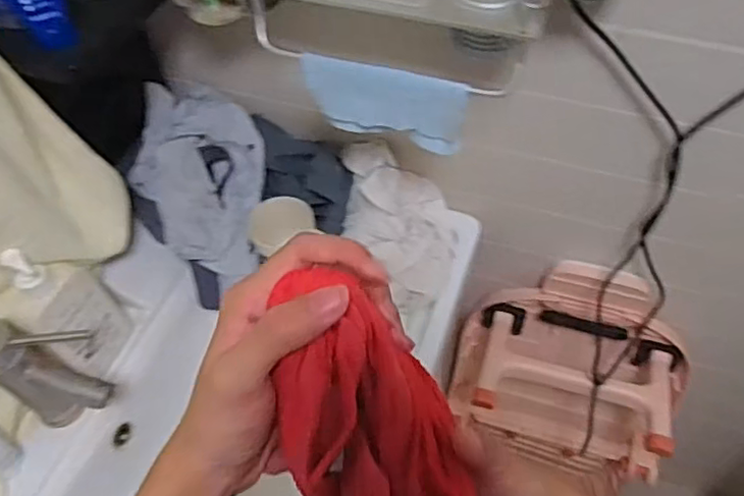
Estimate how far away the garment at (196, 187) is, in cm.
83.5
